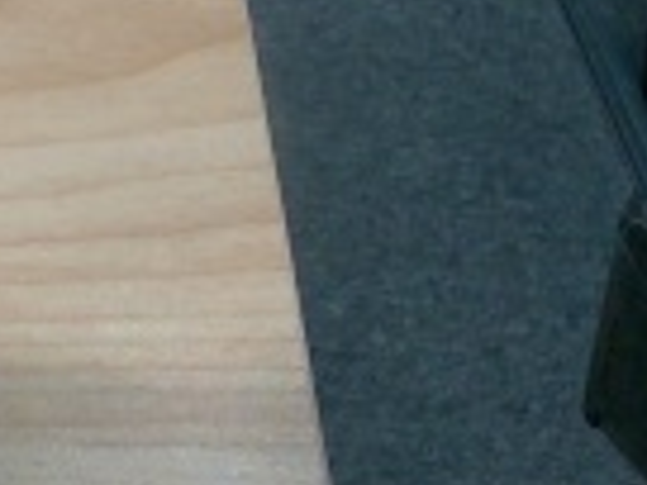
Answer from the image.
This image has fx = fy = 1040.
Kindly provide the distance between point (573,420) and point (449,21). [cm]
50.1 centimeters
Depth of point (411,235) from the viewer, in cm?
101.5 centimeters
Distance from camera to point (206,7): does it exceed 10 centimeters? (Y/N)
Y
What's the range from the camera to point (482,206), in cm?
106.7 centimeters
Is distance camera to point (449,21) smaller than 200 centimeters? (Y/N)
Y
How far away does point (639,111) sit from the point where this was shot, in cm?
121.9 centimeters
